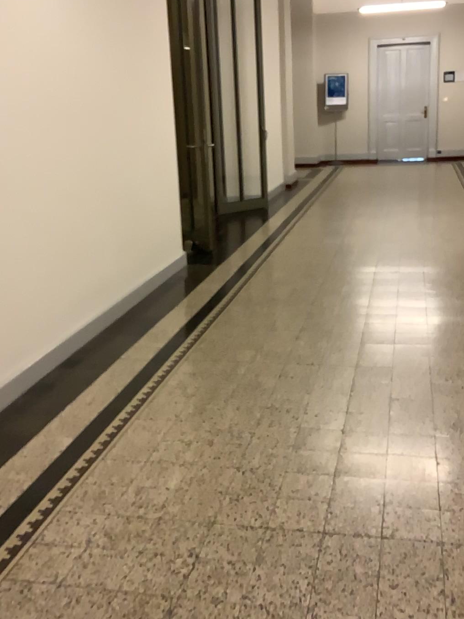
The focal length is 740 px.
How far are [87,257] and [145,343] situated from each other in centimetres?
69

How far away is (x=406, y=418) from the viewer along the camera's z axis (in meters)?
3.45

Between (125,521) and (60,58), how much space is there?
2.83 m

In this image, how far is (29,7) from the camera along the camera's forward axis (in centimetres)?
395

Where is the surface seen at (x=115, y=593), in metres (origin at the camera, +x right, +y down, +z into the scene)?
(-0.36, 0.88, 2.37)

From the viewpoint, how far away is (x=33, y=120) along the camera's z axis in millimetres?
4046

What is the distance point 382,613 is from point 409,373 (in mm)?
1896

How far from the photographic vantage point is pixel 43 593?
7.86 ft

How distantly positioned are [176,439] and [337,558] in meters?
1.11

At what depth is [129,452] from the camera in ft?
10.7

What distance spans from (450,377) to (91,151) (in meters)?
2.66

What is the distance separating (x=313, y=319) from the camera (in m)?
4.93

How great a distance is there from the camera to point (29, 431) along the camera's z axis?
3501mm

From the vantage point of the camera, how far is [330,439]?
3.29m

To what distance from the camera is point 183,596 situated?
7.67 feet

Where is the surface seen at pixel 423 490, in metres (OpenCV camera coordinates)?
(0.73, 0.69, 2.84)

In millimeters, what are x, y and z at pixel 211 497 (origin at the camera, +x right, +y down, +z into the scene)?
(-80, 717, 2877)
